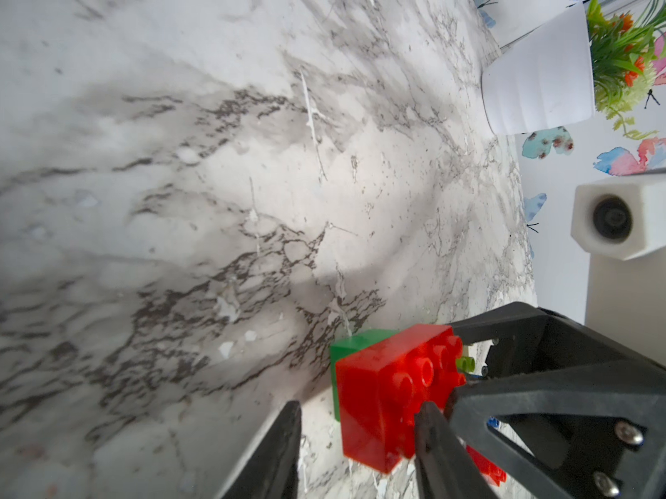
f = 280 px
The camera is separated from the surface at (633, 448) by 89mm.
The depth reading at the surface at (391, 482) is 148mm.
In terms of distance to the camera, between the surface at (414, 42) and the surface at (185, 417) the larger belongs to the surface at (414, 42).
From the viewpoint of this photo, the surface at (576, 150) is 543mm away.
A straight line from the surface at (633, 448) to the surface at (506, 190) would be 426mm long.
